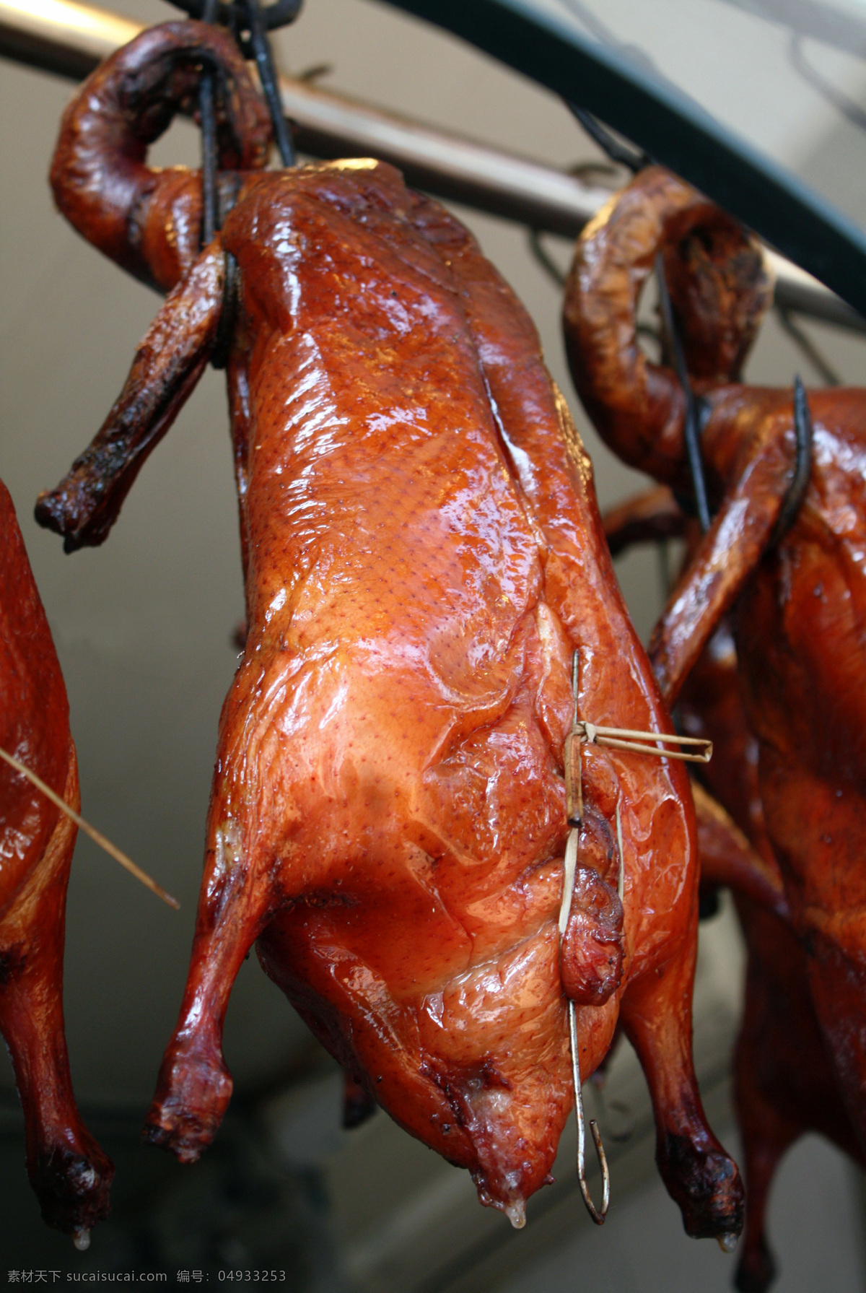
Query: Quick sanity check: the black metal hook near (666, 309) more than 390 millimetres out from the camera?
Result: yep
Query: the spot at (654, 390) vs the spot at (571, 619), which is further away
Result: The spot at (654, 390) sits farther back.
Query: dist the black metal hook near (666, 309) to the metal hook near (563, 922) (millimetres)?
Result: The distance is about 330 millimetres.
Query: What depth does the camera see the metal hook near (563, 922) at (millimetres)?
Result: Around 543 millimetres.
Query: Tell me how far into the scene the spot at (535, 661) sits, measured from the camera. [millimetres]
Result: Around 573 millimetres.
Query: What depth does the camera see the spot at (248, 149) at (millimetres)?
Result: Roughly 718 millimetres from the viewpoint.
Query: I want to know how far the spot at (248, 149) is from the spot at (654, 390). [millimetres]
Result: Approximately 196 millimetres.
